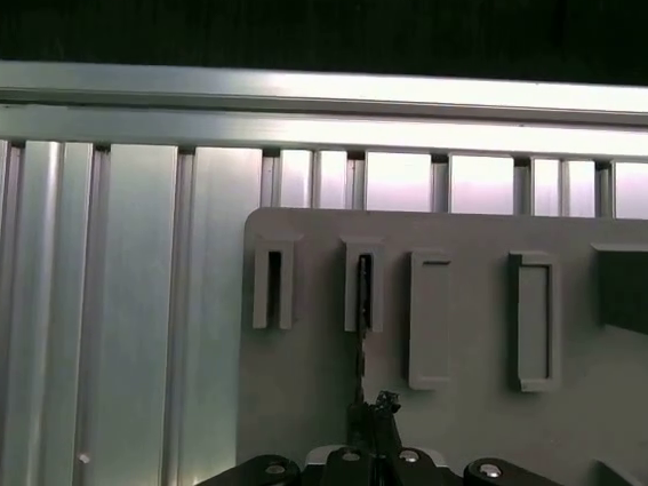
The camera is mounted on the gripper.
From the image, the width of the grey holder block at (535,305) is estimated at 2.0 cm.
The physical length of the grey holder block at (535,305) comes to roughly 5.9 cm.
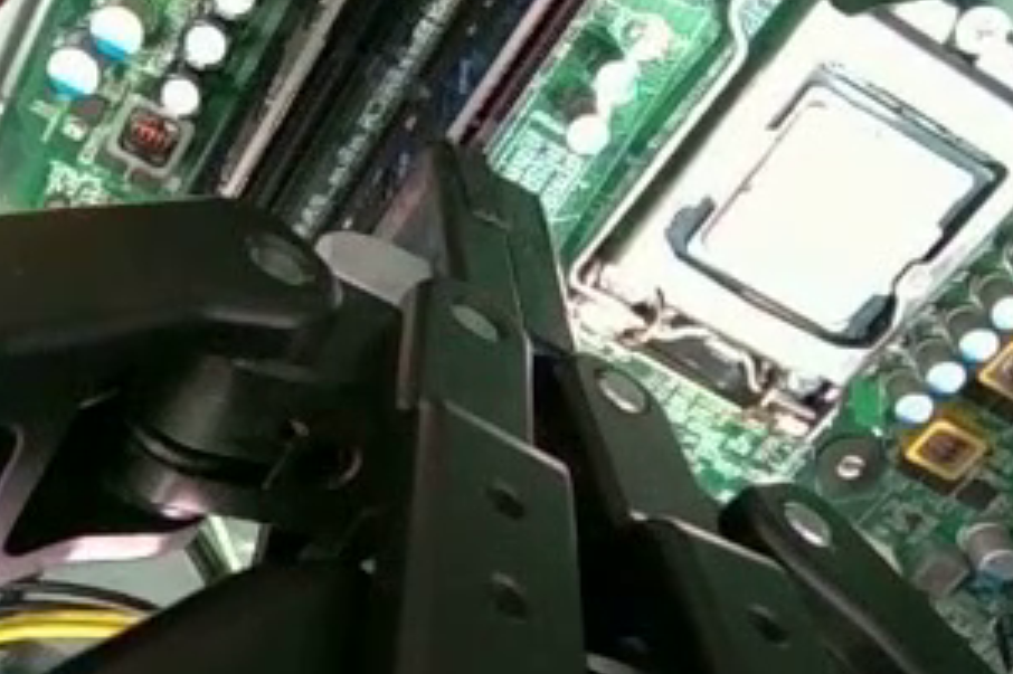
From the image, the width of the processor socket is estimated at 6.6 cm.
